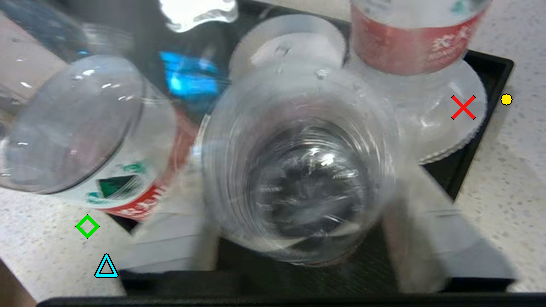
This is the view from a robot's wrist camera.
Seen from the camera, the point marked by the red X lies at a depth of 19 centimeters.
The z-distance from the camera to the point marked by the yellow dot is 20 centimeters.
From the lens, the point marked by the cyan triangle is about 21 centimeters away.
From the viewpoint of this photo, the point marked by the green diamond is 23 centimeters away.
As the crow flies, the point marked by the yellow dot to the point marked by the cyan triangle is 32 centimeters.
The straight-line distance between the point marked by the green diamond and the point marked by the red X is 30 centimeters.
